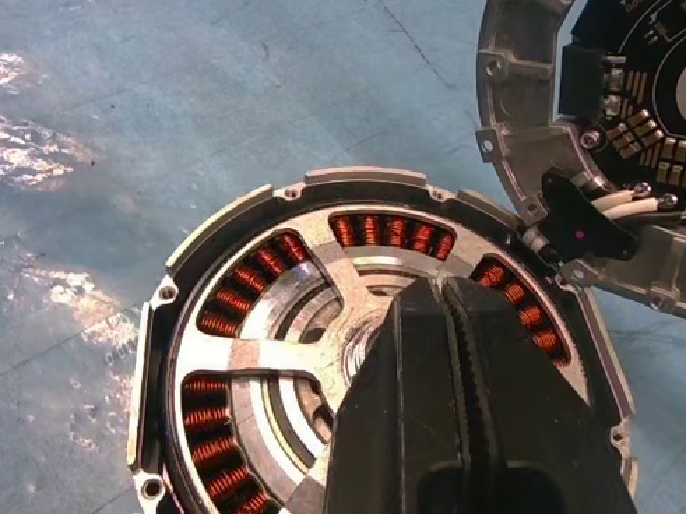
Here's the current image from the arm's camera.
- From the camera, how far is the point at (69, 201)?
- 156 mm
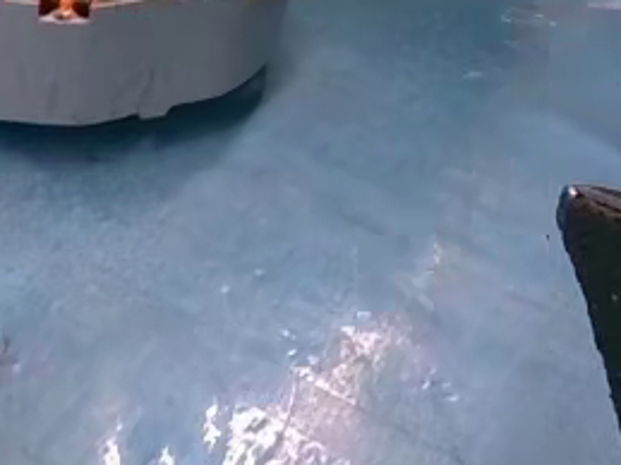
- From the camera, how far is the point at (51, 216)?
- 152 mm
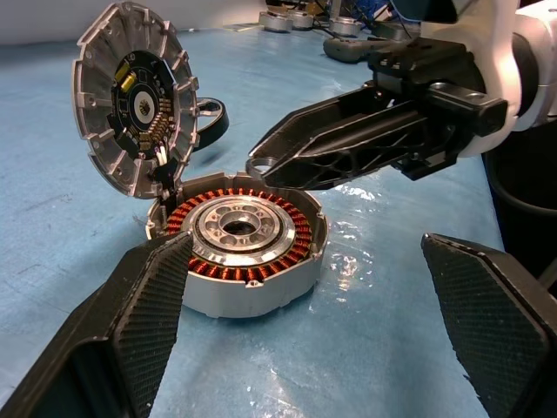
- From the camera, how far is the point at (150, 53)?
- 162 mm
